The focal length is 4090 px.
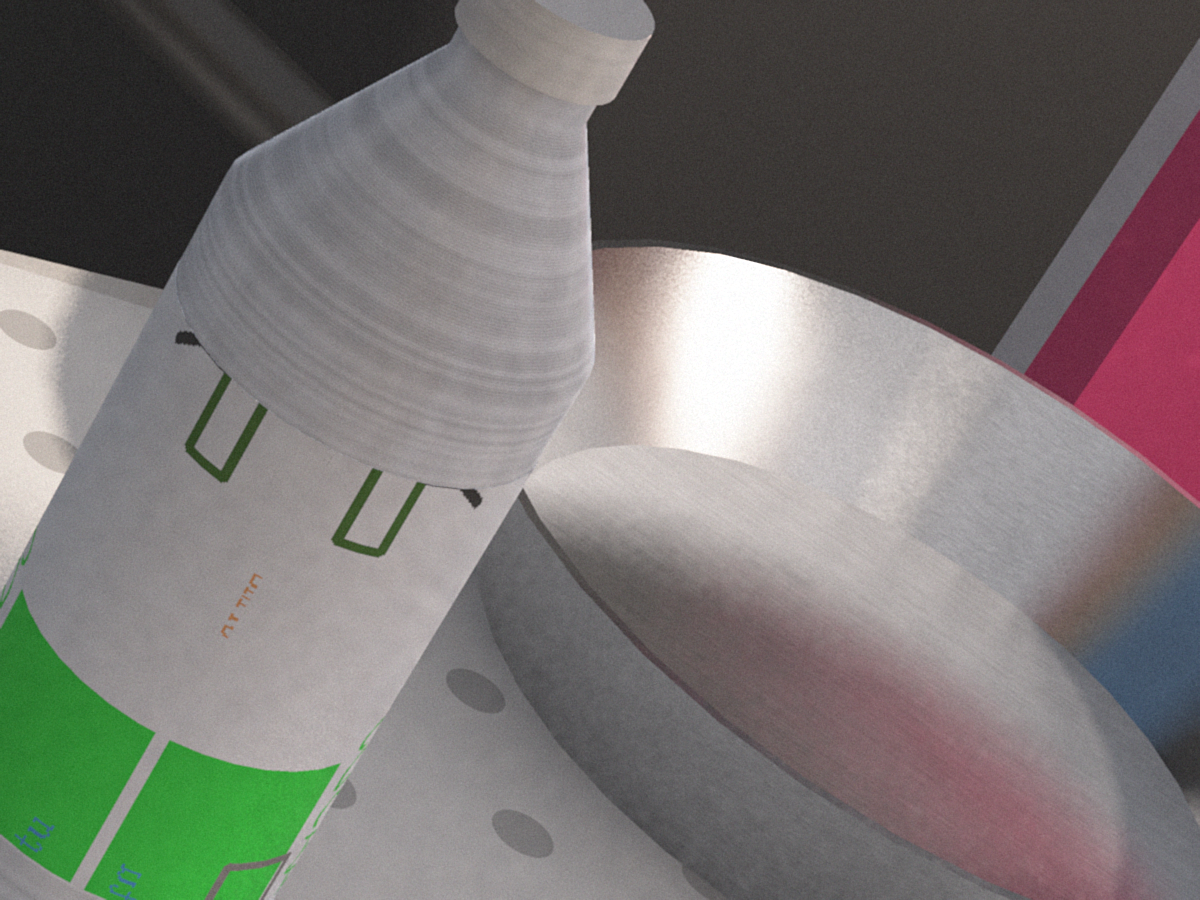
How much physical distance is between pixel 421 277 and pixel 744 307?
0.335 metres

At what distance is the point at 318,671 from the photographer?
2.272 feet

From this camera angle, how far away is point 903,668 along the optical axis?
0.950 meters

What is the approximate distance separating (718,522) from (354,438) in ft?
1.001

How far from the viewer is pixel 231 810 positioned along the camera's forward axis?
706 millimetres

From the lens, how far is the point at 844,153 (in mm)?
1358

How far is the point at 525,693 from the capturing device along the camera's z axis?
34.04 inches

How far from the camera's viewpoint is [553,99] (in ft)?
2.168

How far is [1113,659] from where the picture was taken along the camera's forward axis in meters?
0.995

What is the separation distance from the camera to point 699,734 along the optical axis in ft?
2.660

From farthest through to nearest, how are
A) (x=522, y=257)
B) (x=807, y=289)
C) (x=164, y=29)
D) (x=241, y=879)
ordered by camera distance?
(x=807, y=289)
(x=164, y=29)
(x=241, y=879)
(x=522, y=257)

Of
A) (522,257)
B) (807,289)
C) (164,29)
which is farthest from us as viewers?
(807,289)

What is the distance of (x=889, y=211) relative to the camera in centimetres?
138.1

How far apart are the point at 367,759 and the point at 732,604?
0.143 metres

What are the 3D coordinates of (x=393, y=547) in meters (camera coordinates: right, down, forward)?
(-0.034, 0.016, 0.680)

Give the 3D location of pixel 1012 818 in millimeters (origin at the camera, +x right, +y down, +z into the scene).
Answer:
(93, 83, 918)

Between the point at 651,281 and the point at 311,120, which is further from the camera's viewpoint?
the point at 651,281

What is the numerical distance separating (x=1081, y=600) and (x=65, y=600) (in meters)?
0.368

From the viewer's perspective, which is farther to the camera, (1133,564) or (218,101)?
(1133,564)

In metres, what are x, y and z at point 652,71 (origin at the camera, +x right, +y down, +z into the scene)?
(0.017, -0.121, 1.310)

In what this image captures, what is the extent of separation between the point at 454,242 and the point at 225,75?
0.869 ft

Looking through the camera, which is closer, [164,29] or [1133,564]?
[164,29]

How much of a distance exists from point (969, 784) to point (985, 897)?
0.385 ft
